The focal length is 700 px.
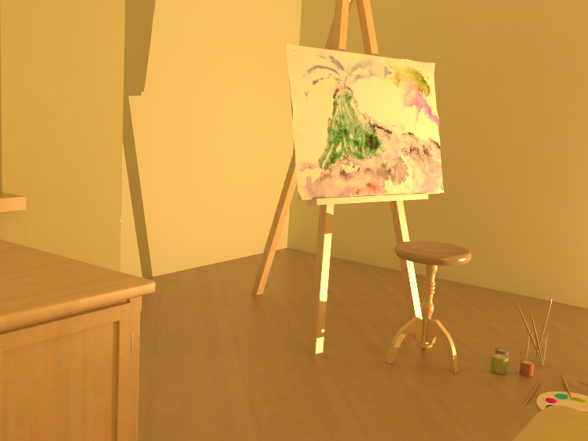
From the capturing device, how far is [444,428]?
261 cm

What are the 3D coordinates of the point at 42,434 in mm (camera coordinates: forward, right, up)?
(1498, -541, -461)

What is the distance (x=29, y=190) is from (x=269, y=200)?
135 inches

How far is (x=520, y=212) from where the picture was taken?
184 inches

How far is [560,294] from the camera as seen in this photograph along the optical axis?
4.56 meters

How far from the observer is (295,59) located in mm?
3247

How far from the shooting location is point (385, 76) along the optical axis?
11.9ft

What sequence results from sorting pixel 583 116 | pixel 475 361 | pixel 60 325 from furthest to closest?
pixel 583 116, pixel 475 361, pixel 60 325

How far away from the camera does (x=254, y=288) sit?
4.32 m

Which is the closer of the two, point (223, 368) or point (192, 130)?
point (223, 368)

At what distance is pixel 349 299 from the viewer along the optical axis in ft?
14.2

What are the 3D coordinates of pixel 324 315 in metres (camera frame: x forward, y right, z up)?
(3.37, 0.15, -0.46)

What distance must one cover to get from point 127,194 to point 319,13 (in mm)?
2191

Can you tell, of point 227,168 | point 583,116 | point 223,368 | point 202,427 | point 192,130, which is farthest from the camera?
point 227,168

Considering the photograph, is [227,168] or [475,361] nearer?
[475,361]

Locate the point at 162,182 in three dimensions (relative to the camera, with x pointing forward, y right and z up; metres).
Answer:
(4.55, -0.86, 0.25)

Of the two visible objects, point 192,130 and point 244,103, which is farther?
point 244,103

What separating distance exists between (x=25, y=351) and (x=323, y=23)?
14.5 feet

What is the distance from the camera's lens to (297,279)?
4.75 metres

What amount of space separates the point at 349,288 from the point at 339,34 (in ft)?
5.87

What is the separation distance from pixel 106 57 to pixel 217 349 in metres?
1.54

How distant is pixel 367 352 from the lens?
3398 millimetres

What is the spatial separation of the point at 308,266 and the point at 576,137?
203 centimetres
